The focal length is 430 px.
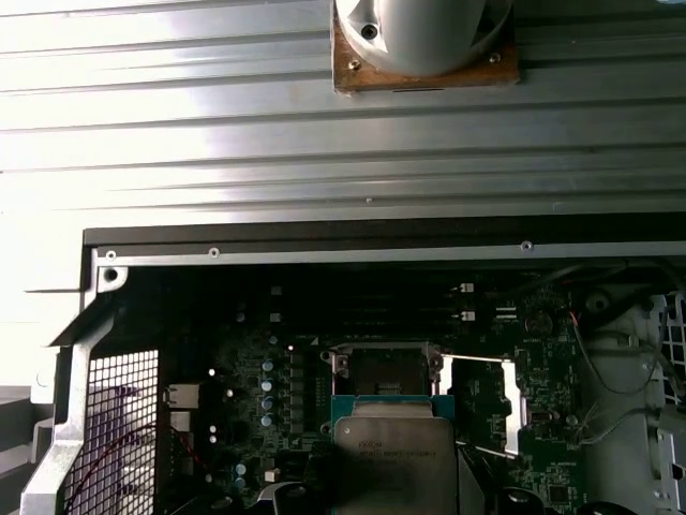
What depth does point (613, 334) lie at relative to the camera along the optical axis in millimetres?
333

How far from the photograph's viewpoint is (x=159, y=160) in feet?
1.273

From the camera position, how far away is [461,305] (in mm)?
318

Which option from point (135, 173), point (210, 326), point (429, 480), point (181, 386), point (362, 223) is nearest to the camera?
point (429, 480)

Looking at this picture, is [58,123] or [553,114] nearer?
[553,114]

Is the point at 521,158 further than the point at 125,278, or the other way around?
the point at 521,158

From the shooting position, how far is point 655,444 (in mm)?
319

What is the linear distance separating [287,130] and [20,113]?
265mm

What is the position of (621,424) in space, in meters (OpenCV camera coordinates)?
(0.214, 0.124, 0.323)

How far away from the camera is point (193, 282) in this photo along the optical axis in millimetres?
294

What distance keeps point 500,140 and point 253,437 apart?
1.044 feet

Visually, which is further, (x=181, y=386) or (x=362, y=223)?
(x=181, y=386)

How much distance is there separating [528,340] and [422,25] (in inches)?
9.83

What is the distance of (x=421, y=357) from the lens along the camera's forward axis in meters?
0.322

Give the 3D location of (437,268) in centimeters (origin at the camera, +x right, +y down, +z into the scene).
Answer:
(7.3, 0.5, 32.9)

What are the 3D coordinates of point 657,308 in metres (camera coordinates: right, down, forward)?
(0.240, 0.035, 0.320)

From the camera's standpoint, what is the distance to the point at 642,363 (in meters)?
0.326

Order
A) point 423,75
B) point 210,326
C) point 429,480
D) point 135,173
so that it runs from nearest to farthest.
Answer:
point 429,480
point 210,326
point 423,75
point 135,173

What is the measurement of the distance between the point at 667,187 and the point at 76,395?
44.3 centimetres

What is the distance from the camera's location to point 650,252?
0.582 ft

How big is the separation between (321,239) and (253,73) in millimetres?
271

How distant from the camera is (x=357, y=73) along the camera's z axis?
37.1cm

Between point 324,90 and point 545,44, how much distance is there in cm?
20.0
